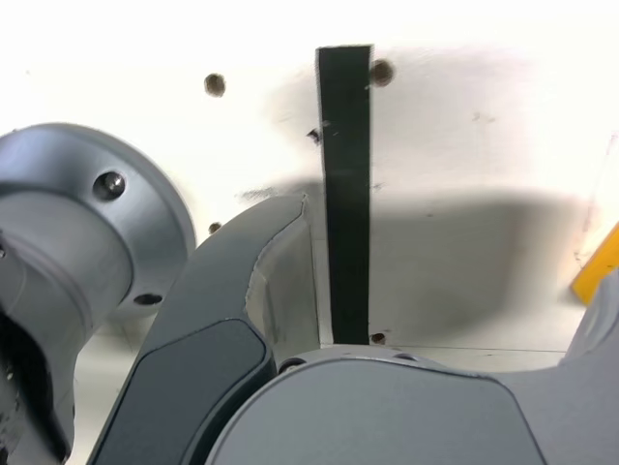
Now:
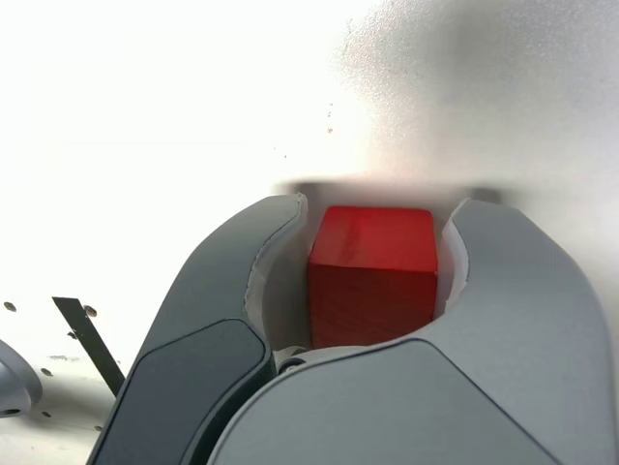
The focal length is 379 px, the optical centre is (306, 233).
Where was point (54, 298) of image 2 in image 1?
[322, 51]
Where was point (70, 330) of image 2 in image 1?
[315, 126]
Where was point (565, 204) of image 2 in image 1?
out of view
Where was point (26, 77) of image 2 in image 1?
out of view
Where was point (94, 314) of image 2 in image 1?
[384, 80]
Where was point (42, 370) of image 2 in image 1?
[210, 226]
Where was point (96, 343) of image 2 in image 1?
[351, 150]
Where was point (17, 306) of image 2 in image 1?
[228, 82]
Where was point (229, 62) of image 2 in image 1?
out of view
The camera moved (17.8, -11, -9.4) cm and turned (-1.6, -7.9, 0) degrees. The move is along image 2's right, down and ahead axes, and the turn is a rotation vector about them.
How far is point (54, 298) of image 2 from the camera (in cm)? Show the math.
In image 1: (322, 51)
Lens distortion: small
Corrected for the turn = (322, 51) rotated by (1.6, 7.9, 0) degrees = (376, 35)
Disparity in x = 376 - 54 = 322 px
Pixels from centre = 376 - 306 = 70 px
Depth = (focal length × move right - pixels from centre × move ahead) / disparity = (379 × 17.8 - 70 × (-9.4)) / 322 = (6746.2 - (-658)) / 322 = 7404.2 / 322 = 23.0 cm
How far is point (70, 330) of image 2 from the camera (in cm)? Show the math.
In image 1: (315, 126)
Lens distortion: small
Corrected for the turn = (315, 126) rotated by (1.6, 7.9, 0) degrees = (368, 113)
Disparity in x = 368 - 70 = 298 px
Pixels from centre = 368 - 306 = 62 px
Depth = (focal length × move right - pixels from centre × move ahead) / disparity = (379 × 17.8 - 62 × (-9.4)) / 298 = (6746.2 - (-582.8)) / 298 = 7329 / 298 = 24.6 cm
